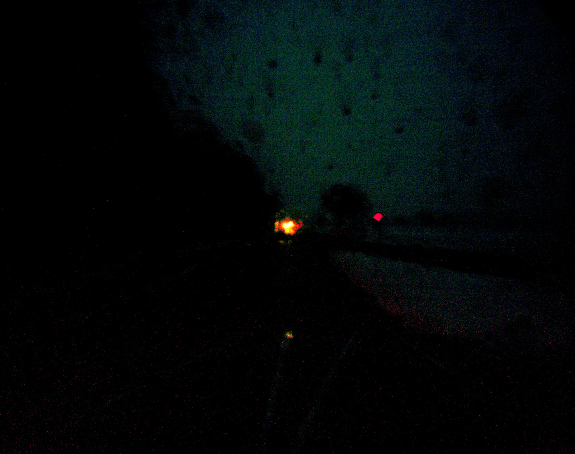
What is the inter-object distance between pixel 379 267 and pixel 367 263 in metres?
0.80

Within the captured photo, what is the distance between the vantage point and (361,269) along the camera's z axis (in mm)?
6971

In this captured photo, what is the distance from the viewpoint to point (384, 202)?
1870cm

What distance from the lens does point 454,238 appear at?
1557cm

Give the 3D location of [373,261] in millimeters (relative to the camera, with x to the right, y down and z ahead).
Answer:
(3516, 1308, 8351)

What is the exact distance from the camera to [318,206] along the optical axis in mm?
44791

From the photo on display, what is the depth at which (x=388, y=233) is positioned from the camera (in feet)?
73.8

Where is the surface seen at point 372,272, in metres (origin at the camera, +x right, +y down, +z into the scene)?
(2.65, 1.35, 6.36)

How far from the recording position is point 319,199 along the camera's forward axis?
46367 mm

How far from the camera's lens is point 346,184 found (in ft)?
111

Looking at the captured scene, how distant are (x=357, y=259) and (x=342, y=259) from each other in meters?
0.63

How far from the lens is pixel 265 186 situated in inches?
1872

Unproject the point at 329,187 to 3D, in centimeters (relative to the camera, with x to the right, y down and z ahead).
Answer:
(819, -829, 4005)

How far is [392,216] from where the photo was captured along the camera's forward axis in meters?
18.4
